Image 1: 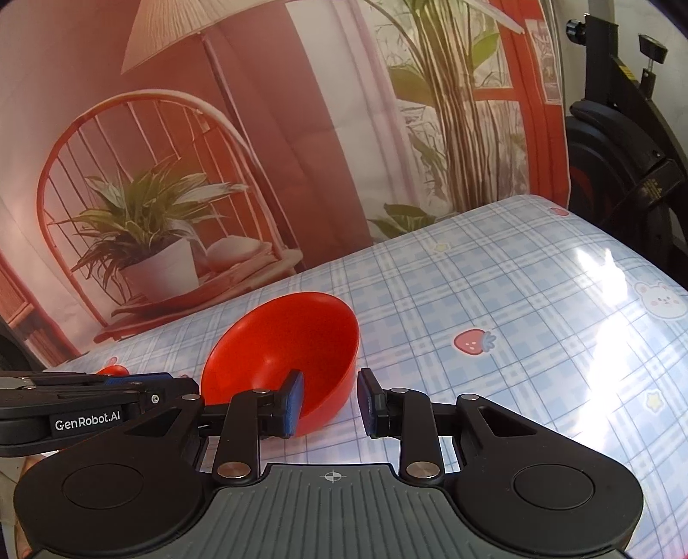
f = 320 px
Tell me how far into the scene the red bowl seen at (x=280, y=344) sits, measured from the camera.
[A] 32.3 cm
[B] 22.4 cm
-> [B]
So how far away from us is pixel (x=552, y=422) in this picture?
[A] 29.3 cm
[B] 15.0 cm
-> [B]
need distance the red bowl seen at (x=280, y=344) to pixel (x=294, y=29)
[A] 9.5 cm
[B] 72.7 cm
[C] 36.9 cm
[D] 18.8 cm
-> [C]
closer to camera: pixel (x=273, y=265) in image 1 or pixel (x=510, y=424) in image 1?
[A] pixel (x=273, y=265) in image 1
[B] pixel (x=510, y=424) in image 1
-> [B]
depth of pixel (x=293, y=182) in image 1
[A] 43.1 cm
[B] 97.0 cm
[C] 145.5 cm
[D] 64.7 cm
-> [A]
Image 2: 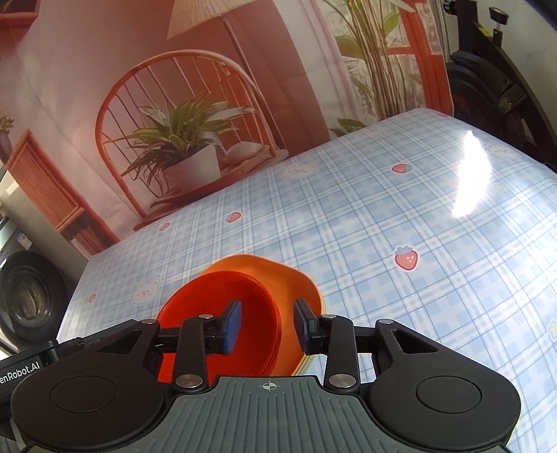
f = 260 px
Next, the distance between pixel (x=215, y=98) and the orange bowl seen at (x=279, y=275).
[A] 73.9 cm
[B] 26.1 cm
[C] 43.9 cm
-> [C]
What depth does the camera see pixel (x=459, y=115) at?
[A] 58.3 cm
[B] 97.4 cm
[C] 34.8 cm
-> [A]
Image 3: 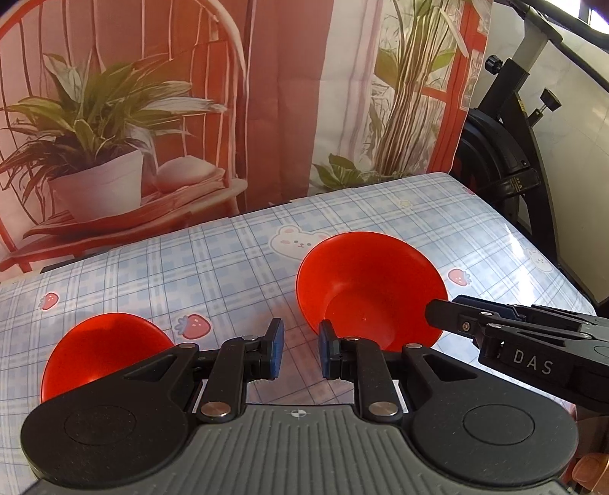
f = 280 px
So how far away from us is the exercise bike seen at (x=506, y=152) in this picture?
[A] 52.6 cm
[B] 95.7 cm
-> [A]
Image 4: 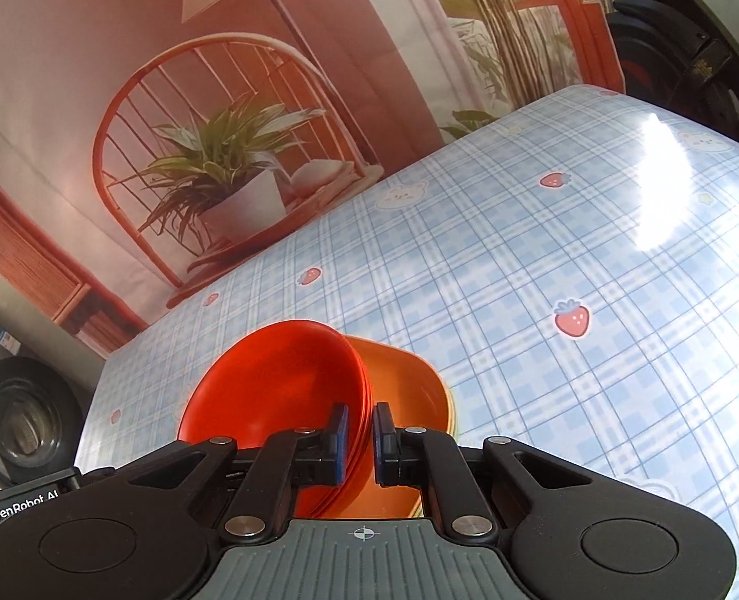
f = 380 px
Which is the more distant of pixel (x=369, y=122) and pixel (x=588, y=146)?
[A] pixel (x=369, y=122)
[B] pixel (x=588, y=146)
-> [A]
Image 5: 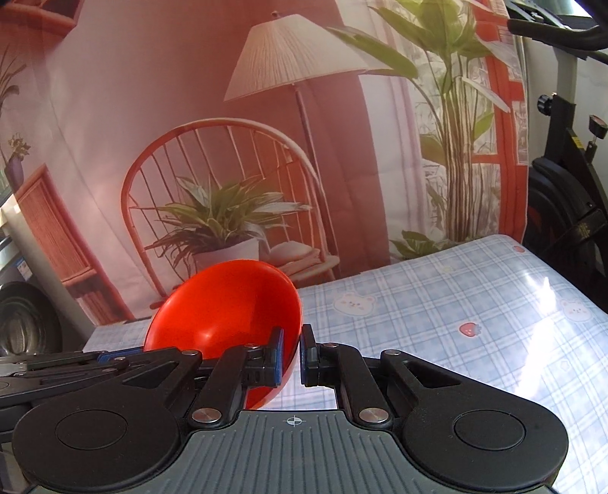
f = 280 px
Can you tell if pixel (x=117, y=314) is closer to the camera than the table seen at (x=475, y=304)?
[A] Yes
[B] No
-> [B]
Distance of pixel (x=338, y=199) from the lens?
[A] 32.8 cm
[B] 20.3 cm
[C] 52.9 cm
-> [C]
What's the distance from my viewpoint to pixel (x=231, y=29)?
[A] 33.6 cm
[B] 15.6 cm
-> [A]
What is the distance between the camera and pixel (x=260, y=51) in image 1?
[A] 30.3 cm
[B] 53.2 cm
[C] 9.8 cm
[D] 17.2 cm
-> [A]
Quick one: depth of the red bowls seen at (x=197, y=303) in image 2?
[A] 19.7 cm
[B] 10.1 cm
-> [A]
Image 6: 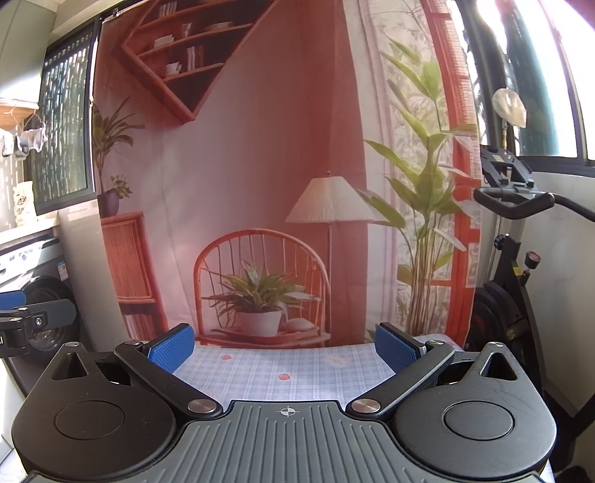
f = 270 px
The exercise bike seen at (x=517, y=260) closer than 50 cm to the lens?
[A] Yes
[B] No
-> [B]
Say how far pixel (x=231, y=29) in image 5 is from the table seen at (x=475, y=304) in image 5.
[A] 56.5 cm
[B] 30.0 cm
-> [A]
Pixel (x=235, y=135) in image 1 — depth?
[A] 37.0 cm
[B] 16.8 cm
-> [A]
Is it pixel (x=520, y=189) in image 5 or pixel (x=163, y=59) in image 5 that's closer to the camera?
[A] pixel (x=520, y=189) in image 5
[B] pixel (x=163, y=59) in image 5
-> [B]
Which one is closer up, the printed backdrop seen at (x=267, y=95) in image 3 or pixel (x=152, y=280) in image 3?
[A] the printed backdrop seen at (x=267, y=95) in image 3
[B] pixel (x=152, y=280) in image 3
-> [B]
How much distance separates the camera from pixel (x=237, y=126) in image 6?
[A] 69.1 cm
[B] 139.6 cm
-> [A]
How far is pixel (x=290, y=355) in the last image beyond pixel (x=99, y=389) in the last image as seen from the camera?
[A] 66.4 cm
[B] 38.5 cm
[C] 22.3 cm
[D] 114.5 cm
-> [A]
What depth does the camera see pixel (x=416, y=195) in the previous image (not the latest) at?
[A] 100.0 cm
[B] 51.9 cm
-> [B]
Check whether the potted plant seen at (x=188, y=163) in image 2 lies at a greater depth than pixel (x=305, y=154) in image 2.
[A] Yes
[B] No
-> [A]
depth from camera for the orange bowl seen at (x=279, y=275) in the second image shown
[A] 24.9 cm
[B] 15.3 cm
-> [A]
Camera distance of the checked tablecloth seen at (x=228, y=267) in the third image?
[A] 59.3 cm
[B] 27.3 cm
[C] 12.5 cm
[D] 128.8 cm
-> [B]
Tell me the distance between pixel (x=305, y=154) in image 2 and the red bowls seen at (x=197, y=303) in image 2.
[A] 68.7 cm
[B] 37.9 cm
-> [B]
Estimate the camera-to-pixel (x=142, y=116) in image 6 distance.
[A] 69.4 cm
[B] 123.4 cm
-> [A]
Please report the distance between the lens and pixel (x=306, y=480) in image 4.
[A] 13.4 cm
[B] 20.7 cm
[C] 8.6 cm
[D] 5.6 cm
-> [C]
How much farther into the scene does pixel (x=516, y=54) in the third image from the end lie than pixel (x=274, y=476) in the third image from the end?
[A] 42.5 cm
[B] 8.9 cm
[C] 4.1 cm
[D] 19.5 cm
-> [A]
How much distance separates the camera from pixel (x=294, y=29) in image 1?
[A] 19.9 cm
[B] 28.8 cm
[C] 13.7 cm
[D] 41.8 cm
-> [B]
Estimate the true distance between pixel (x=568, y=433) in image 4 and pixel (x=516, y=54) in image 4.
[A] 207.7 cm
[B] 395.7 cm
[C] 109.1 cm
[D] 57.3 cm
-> [D]
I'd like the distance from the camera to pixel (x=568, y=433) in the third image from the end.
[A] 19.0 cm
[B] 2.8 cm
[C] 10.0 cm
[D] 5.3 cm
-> [A]
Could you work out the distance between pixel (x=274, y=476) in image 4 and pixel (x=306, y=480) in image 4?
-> 1.9 cm
